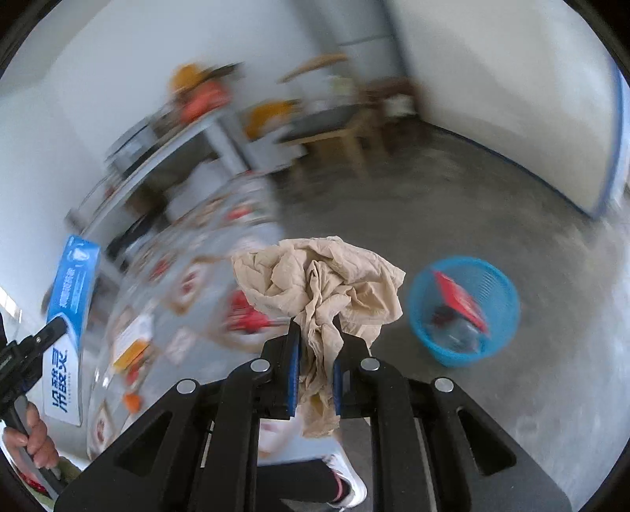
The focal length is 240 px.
* **pixel 106,294 farther than pixel 255,260 by:** 45 in.
* **pixel 207,75 camera range:** 58 in.
* **farther from camera (pixel 206,287 vs pixel 320,192):** Pixel 320,192.
* **camera-to-pixel 351,239 distance:** 41 in.
* **spatial distance pixel 189,327 to pixel 320,192:** 47 in.
* **pixel 189,327 observed depth:** 14 in.
